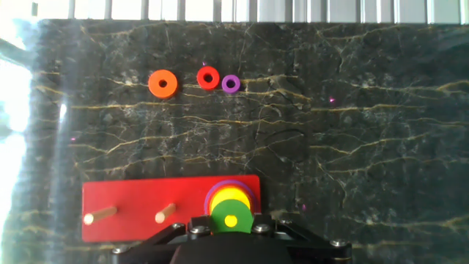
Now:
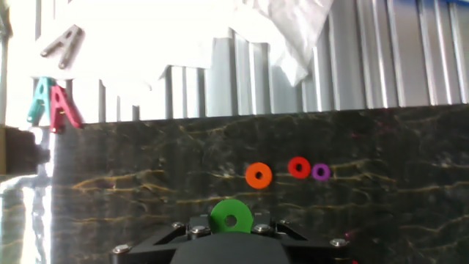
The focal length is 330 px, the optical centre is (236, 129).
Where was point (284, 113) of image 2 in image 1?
[198, 21]
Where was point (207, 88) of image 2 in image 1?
out of view
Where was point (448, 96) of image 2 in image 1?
[378, 14]
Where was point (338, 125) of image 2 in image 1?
[255, 37]
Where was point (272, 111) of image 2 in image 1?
[186, 17]
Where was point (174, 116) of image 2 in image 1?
[76, 16]
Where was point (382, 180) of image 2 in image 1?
[296, 97]
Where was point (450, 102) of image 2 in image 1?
[379, 20]
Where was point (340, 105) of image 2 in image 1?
[260, 16]
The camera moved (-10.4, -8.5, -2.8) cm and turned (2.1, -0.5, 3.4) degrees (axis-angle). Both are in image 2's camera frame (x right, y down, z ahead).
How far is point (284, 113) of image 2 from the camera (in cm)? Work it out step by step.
In image 1: (198, 21)
Lens distortion: small
Without the rotation = (198, 21) rotated by (-2.1, 0.5, -3.4) degrees = (195, 37)
Parallax in x = 195 - 284 = -89 px
Pixels from centre = 195 - 236 = -41 px
Depth = (focal length * move right - pixels from centre * move ahead) / parallax = (330 * (-10.4) - (-41) * (-2.8)) / (-89) = (-3432 - 114.8) / (-89) = -3546.8 / (-89) = 39.9 cm
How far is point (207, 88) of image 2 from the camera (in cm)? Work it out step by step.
In image 1: out of view, so can't triangulate
Estimated depth ~ 40.5 cm
